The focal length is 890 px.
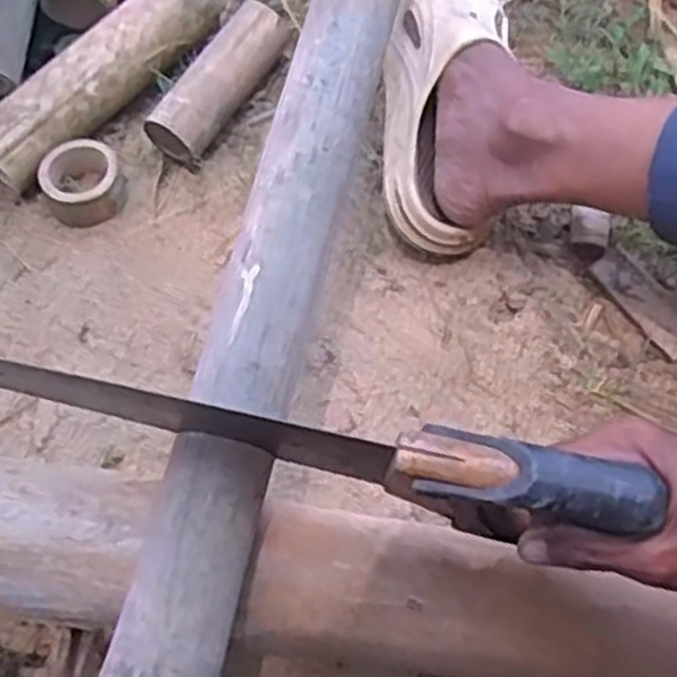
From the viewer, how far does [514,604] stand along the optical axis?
52.5 centimetres

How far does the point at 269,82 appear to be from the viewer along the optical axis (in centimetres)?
79.0

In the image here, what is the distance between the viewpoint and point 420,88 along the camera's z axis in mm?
687

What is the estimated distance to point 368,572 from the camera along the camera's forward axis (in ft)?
1.711

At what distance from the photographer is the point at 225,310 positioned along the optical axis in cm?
51.0

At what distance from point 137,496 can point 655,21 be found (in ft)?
1.993

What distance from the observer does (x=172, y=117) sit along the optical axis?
0.719 m

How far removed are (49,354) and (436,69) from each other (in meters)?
0.373

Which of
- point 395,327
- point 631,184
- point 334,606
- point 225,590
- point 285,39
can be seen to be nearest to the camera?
point 225,590

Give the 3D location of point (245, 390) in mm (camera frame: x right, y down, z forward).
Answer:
(-51, 28, 489)

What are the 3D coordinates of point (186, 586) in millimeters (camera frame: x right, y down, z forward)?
(-76, 123, 448)

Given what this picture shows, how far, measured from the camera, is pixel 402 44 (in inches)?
27.56

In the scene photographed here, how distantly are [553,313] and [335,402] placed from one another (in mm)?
187

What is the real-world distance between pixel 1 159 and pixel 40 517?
334 millimetres

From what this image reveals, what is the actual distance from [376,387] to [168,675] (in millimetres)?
292

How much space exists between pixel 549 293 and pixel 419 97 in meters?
0.185

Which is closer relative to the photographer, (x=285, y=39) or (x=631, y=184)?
(x=631, y=184)

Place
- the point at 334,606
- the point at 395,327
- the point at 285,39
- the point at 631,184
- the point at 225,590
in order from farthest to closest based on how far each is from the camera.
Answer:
the point at 285,39 → the point at 395,327 → the point at 631,184 → the point at 334,606 → the point at 225,590

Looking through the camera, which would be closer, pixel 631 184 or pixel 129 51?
pixel 631 184

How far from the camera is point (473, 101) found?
0.648m

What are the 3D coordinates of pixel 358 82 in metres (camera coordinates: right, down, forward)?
(0.013, -0.163, 0.565)

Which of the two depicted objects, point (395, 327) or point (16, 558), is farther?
point (395, 327)

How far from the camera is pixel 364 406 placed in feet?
2.195
